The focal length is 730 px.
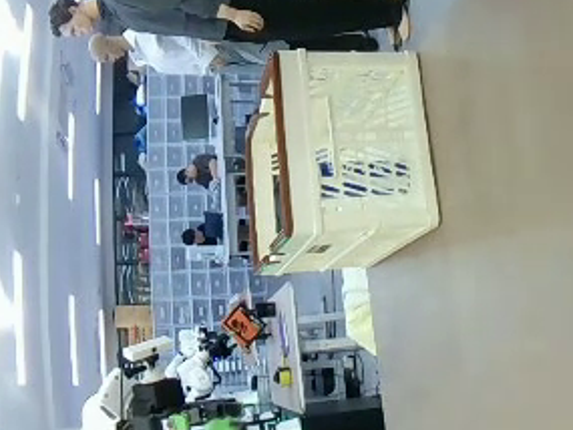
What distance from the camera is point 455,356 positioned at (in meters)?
0.876

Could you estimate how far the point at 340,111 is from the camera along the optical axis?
89.2 cm

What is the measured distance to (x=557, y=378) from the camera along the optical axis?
617mm

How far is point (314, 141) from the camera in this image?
2.904 feet

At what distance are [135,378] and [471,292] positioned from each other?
497 mm

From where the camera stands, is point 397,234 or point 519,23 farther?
point 397,234

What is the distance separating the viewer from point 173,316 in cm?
469.7

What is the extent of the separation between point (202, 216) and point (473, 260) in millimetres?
4005

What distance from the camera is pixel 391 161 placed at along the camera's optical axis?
88.1cm

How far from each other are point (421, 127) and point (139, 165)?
13.611 ft

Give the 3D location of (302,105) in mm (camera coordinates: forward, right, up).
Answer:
(894, 18, 134)

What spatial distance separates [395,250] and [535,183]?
43.7cm

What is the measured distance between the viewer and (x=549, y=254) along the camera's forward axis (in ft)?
2.066

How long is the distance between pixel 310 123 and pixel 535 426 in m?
0.445

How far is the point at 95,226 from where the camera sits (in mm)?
4785

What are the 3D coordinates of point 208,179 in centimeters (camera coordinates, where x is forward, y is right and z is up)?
(473.5, -51.4, 22.6)

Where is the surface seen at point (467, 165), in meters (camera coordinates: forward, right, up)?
(0.832, 0.209, 0.057)

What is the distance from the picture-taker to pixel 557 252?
0.617m

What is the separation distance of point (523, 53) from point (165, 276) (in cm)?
422.6
